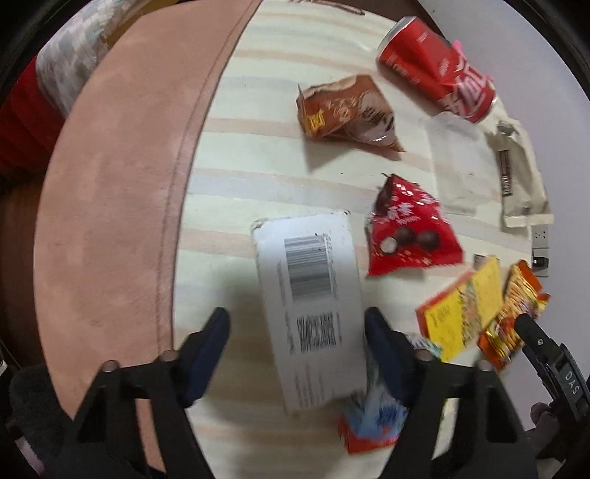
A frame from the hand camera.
Does the point at (x=135, y=193) appear closer to the camera than the point at (x=374, y=336) in this picture?
(A) No
(B) Yes
=> (A)
From where this photo was taken, how far away is the point at (x=165, y=149)?
(A) 3.5 inches
(B) 5.7 inches
=> (B)
Is the point at (x=434, y=227) farther from the camera than the point at (x=461, y=343)?
(A) No
(B) Yes
=> (A)
Distance, the point at (x=476, y=337) to the point at (x=461, y=343)?
(A) 1.1 inches
(B) 1.7 inches
=> (B)
Please determine how far apart the point at (x=135, y=193) and the point at (x=434, y=227) are.
(A) 8.5 inches
(B) 20.2 inches
(C) 13.1 inches
=> (A)
Can you measure the point at (x=249, y=320) to the point at (x=374, y=336)?
(A) 7.3 inches
(B) 2.4 inches
(C) 3.4 inches
(D) 5.0 inches
=> (C)
